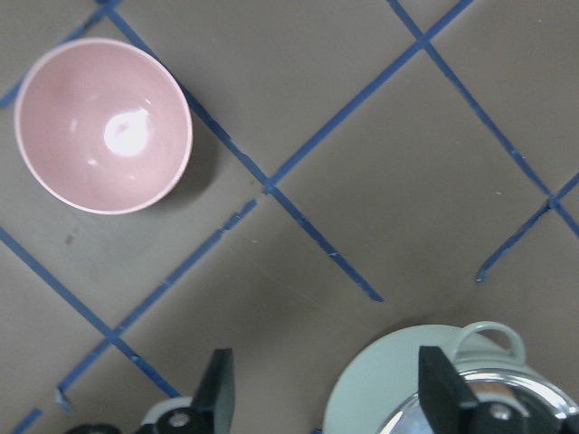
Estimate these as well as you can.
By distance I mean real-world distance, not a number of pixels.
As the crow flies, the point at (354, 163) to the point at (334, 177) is 2.8 cm.
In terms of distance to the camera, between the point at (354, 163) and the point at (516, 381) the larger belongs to the point at (354, 163).
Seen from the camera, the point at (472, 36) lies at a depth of 47.3 cm.
